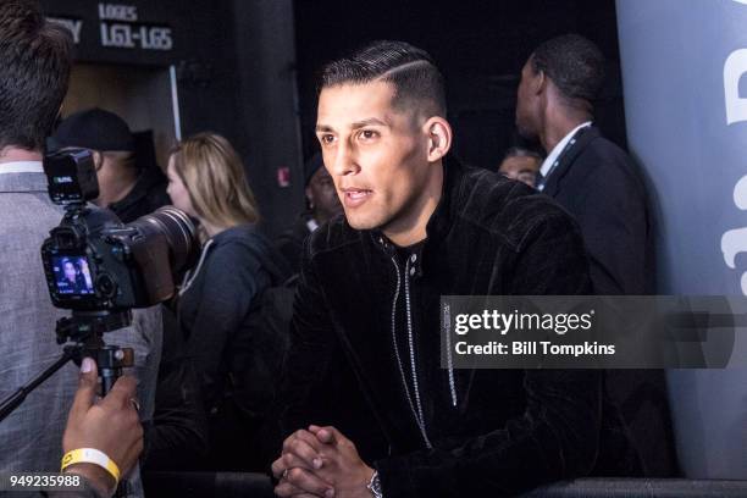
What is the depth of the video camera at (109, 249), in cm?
138.2
